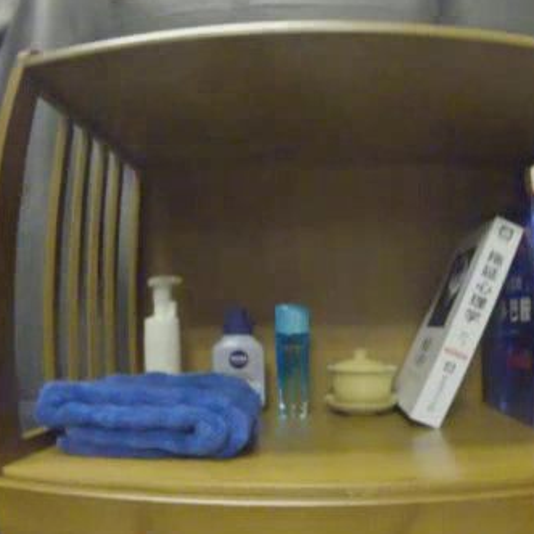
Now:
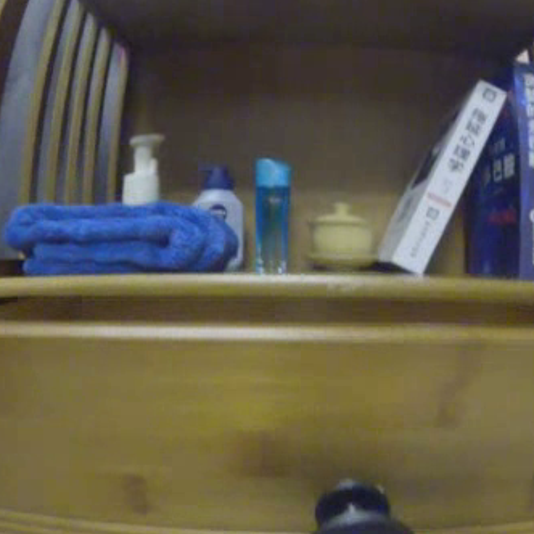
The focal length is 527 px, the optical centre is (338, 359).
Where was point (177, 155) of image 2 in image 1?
[196, 290]
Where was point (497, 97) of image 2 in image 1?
[514, 234]
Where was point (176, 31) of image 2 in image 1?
[186, 152]
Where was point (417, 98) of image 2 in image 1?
[433, 217]
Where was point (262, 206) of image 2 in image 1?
[282, 351]
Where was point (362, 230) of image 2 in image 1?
[381, 378]
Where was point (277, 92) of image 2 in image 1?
[292, 217]
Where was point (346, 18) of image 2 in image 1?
[359, 139]
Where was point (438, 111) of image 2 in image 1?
[454, 234]
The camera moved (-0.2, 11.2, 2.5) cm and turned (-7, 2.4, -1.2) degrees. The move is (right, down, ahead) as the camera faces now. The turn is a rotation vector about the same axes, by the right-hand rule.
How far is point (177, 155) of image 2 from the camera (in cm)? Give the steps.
Same point in image 1: (196, 290)
Lens distortion: too large to triangulate
Depth by eye ≈ 63.5 cm
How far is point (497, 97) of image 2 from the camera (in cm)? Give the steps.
Same point in image 1: (514, 234)
Lens distortion: too large to triangulate
Depth by eye ≈ 48.6 cm
